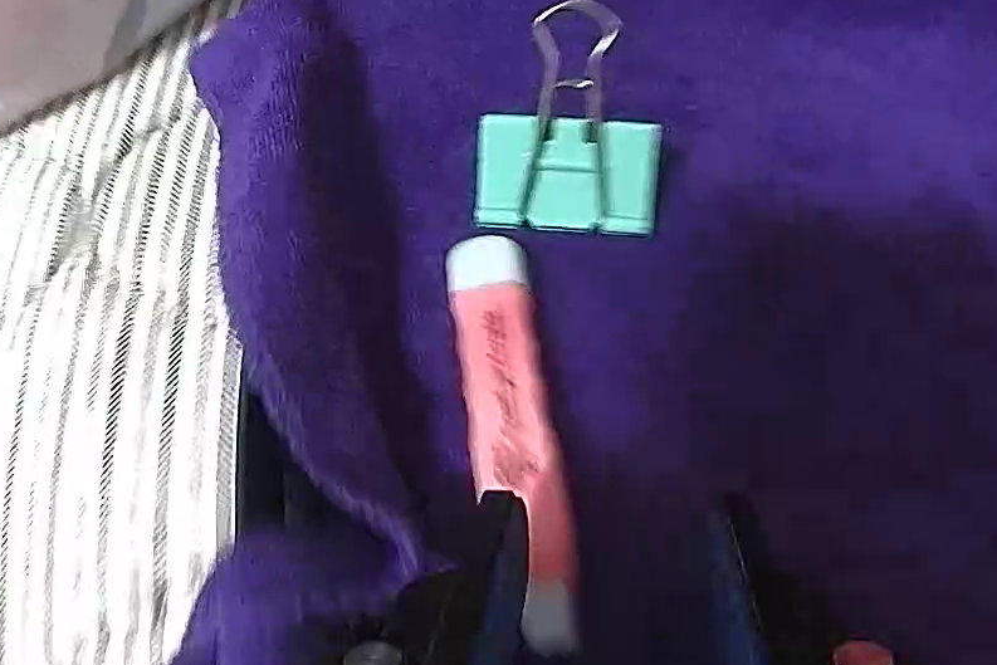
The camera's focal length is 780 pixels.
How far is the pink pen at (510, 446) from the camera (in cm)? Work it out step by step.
True size ≈ 1.7 cm
Endpoints: (470, 454), (555, 438)
Size in the image = √((555 − 470)² + (454 − 438)²) = 86 px
Distance = focal length × true size / size in the image = 780 × 1.7 / 86 = 15.4 cm
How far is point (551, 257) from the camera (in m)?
0.183
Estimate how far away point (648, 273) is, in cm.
18.3
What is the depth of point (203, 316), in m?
0.175
